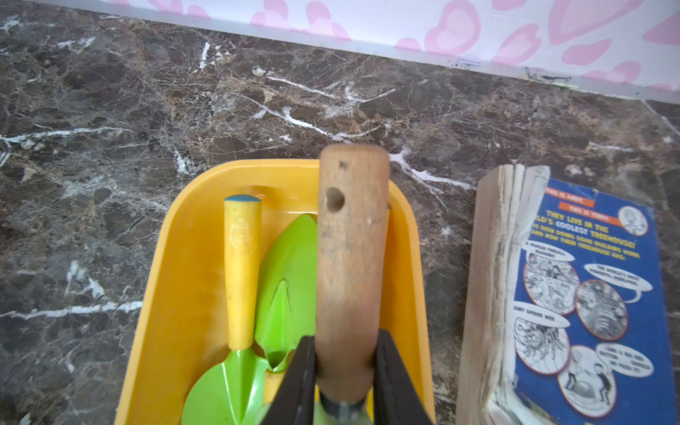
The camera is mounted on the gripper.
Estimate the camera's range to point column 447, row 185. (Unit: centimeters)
23.1 cm
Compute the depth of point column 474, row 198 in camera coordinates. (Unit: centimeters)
22.7 cm
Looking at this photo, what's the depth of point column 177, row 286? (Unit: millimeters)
158 mm
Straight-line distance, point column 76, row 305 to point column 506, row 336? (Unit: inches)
13.4 in
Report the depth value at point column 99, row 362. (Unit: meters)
0.190 m
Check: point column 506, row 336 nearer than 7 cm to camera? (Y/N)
N
